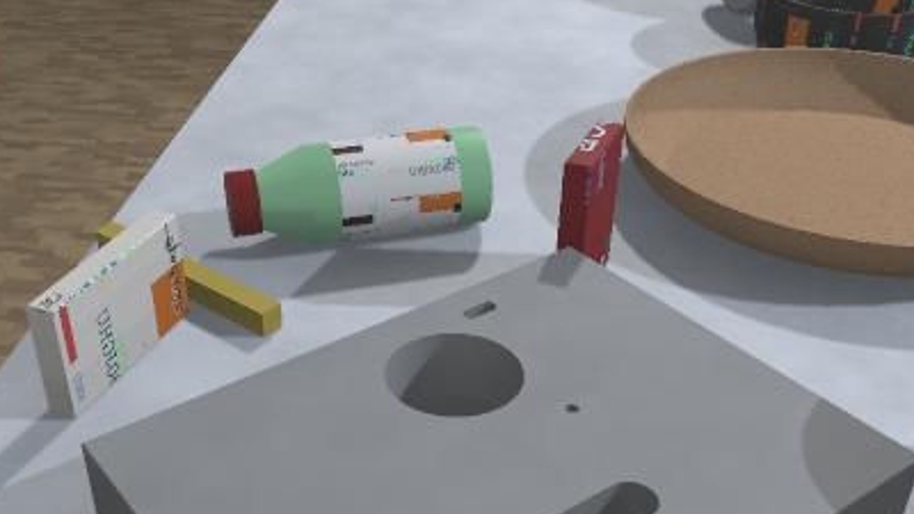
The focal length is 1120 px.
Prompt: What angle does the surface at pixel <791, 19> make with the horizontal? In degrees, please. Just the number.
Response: 88

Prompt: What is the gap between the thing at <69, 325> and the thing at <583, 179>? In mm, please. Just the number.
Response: 156

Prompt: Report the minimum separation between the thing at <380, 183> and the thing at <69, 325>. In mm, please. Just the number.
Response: 43

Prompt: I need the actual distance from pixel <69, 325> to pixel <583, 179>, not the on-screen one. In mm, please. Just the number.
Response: 206

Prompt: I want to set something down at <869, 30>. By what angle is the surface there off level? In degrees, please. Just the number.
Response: 88

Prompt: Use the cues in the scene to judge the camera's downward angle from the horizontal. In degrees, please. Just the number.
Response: 31

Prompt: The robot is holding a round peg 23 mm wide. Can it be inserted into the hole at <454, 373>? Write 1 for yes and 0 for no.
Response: 1

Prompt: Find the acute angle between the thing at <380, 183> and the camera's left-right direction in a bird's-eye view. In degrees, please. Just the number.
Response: 17

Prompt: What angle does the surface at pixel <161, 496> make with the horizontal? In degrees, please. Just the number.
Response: 0

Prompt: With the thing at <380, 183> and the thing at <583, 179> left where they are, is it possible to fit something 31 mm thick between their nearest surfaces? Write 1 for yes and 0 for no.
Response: 1

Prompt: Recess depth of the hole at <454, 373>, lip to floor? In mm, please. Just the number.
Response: 29

